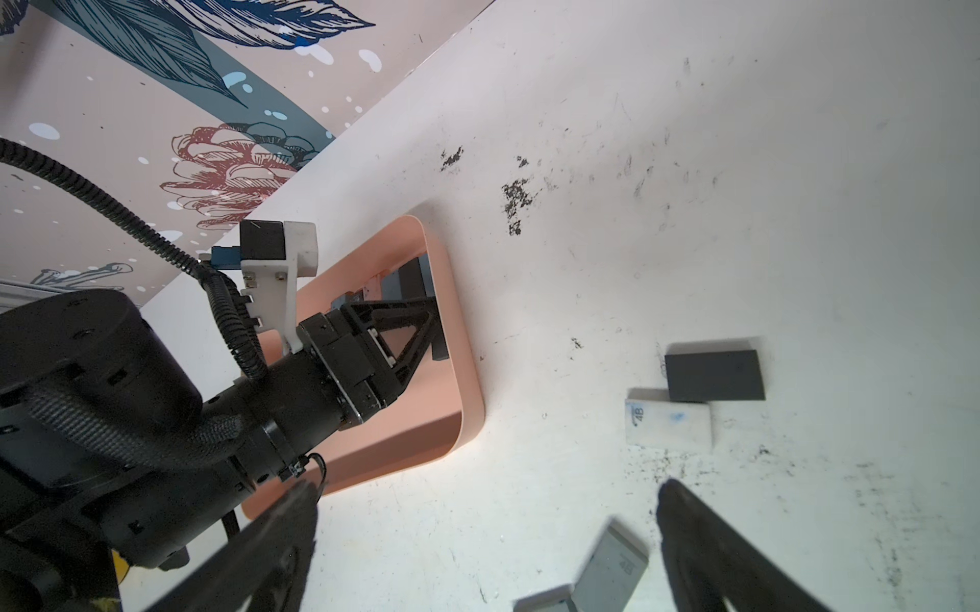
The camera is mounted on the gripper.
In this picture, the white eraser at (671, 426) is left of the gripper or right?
right
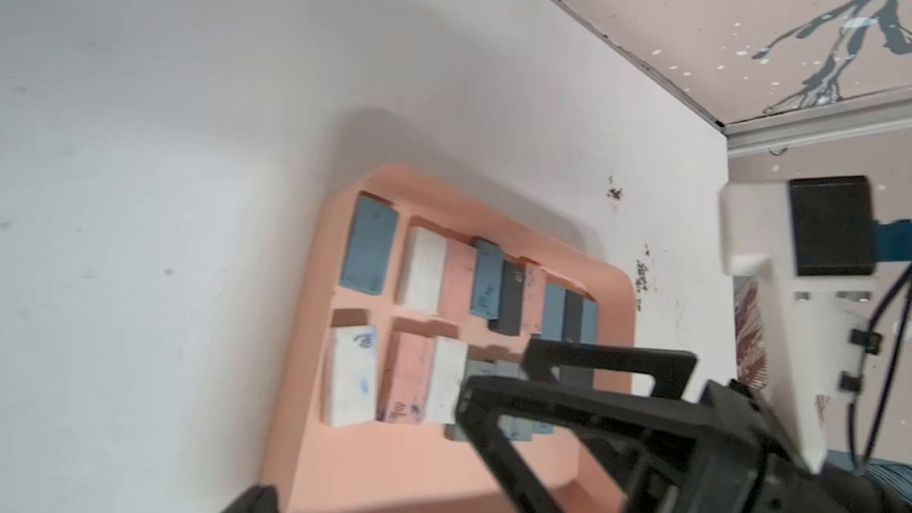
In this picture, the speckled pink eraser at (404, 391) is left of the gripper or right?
left
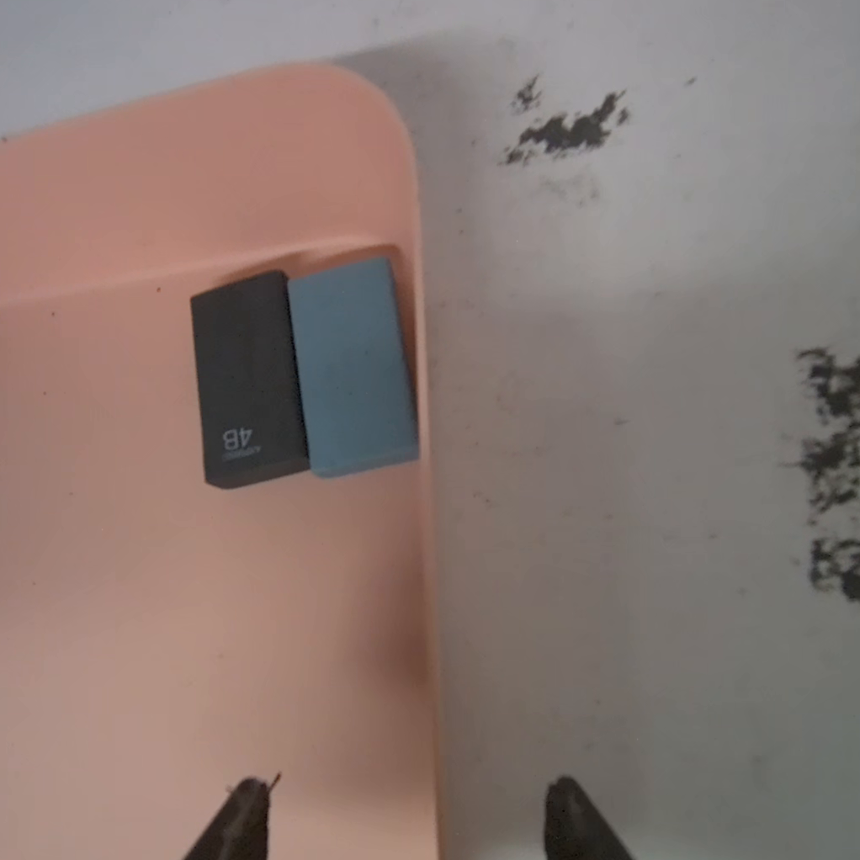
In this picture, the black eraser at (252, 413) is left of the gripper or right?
left
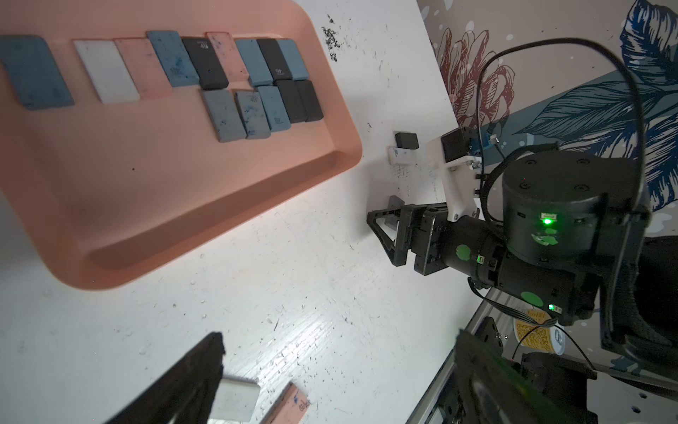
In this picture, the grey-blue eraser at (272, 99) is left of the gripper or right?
left
